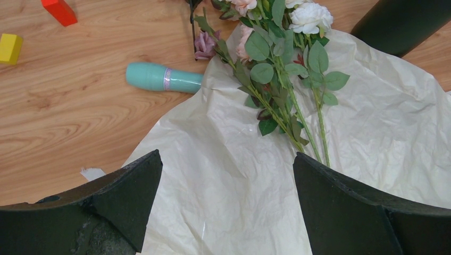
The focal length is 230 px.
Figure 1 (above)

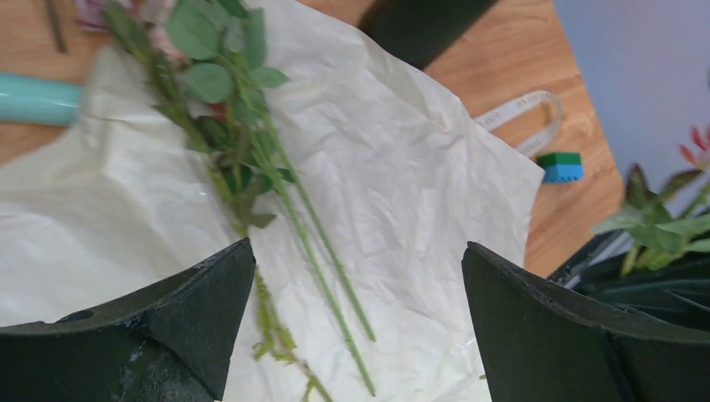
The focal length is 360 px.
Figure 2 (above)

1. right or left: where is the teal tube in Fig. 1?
left
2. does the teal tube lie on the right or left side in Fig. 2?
left
